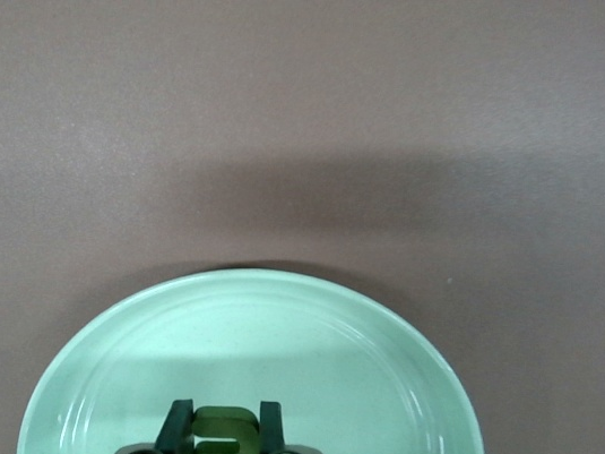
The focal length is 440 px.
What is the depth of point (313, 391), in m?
0.200
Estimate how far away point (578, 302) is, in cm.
19.5
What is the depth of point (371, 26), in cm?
17.1
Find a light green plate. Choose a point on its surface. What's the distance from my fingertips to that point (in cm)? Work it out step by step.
Where the fingertips would meet: at (224, 442), depth ≈ 16.4 cm
Light green plate: at (365, 391), depth ≈ 19.9 cm
Forward = object depth - fingertip depth = 19.9 - 16.4 = 3.5 cm
Right of the fingertips ≈ 6.2 cm
Down from the fingertips ≈ -1.0 cm
Distance = sqrt(forward^2 + right^2 + down^2) = sqrt(3.5^2 + 6.2^2 + (-1.0)^2) = 7.2 cm
